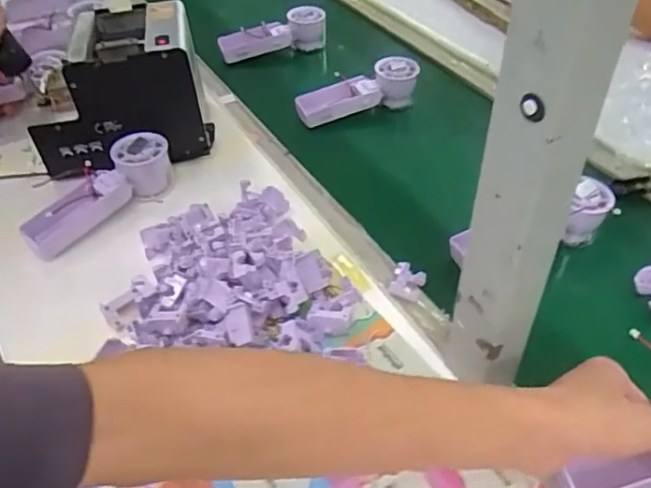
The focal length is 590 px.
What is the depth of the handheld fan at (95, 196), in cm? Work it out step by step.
Endpoints: (21, 234), (168, 143)
Physical size ≈ 18.6 cm
Size in pixels = √((168 − 21)² + (234 − 143)²) = 173 px
Depth = focal length × physical size ÷ size in pixels = 590 × 18.6 ÷ 173 = 63.4 cm
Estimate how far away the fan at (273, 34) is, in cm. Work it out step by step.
Endpoints: (217, 42), (326, 24)
Physical size ≈ 17.5 cm
Size in pixels = √((326 − 217)² + (42 − 24)²) = 110 px
Depth = focal length × physical size ÷ size in pixels = 590 × 17.5 ÷ 110 = 93.9 cm
